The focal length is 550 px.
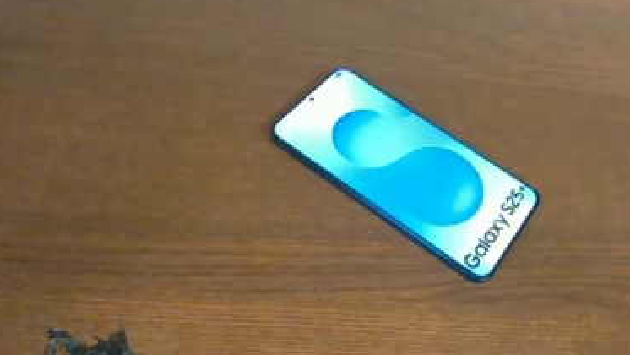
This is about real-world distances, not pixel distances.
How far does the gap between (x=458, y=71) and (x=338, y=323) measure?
210mm

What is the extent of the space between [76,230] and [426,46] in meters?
0.263

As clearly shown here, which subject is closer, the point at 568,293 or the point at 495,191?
the point at 568,293

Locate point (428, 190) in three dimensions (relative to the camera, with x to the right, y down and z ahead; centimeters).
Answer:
(6.9, 0.8, 32.6)

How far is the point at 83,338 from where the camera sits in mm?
279

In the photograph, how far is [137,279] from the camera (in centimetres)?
29.7

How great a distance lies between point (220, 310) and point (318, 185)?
9.3 cm

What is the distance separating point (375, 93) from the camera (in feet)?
1.201

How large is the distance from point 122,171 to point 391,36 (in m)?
0.211

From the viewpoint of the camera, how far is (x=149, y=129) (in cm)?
35.3

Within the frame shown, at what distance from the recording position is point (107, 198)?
0.324 m

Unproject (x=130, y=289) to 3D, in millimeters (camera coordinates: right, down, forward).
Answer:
(-92, 57, 294)

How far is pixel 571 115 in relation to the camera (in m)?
0.377

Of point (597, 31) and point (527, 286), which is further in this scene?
point (597, 31)

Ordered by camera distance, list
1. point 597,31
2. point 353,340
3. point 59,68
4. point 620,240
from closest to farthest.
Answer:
point 353,340
point 620,240
point 59,68
point 597,31

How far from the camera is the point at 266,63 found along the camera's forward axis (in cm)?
39.0

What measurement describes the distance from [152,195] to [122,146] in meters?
0.040

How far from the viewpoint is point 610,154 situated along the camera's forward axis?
1.174ft

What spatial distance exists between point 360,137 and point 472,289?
11.6 centimetres

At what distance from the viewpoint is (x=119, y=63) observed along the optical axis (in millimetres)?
382

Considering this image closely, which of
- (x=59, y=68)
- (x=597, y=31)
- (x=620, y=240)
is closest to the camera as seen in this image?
(x=620, y=240)

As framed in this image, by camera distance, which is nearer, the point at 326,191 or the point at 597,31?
the point at 326,191

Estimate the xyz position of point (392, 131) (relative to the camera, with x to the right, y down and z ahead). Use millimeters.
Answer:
(50, -30, 349)
